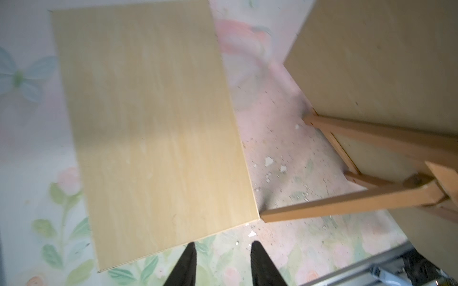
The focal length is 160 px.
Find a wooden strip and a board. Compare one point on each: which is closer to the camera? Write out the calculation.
Wooden strip: at (369, 203), depth: about 18.1 cm
Board: at (167, 189), depth: about 30.0 cm
Compare the depths: 18.1 < 30.0
Answer: wooden strip
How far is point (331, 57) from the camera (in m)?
0.190
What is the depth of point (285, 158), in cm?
35.0
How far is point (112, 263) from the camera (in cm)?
27.7
